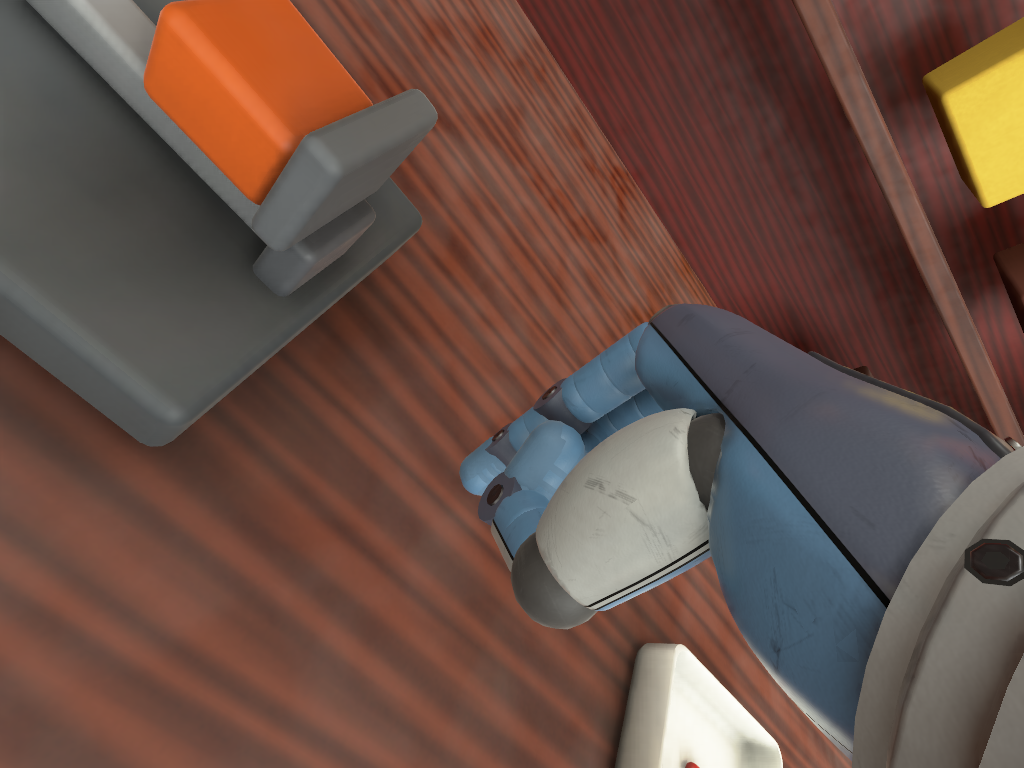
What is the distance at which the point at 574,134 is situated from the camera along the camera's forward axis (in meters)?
0.423

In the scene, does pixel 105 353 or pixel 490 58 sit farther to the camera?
pixel 490 58

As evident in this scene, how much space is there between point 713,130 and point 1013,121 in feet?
1.702

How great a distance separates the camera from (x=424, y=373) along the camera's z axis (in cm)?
22.4

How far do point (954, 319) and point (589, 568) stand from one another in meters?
1.034

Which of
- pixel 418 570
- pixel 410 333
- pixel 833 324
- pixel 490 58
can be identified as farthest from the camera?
pixel 833 324

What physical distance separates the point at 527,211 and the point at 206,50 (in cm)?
24.9

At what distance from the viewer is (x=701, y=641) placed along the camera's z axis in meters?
0.311

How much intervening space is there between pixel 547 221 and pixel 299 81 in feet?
0.821

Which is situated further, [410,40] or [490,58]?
[490,58]

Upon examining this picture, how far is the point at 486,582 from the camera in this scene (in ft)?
0.694

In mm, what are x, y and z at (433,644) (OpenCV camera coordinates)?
(-30, 98, 186)

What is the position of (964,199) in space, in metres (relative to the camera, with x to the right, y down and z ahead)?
(0.931, -0.380, 1.011)

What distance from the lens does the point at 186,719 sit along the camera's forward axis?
0.131 meters

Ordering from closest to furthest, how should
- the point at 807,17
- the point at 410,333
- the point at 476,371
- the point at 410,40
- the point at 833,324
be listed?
1. the point at 410,333
2. the point at 476,371
3. the point at 410,40
4. the point at 807,17
5. the point at 833,324

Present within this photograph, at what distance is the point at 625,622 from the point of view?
266 millimetres

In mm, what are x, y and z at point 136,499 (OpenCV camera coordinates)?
(-106, 32, 138)

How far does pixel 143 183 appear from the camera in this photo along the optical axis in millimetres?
123

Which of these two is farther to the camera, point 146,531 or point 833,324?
point 833,324

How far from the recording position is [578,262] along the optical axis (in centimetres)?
35.7

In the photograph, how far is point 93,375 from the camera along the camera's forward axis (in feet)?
0.359

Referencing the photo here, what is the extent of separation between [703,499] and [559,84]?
45.7cm
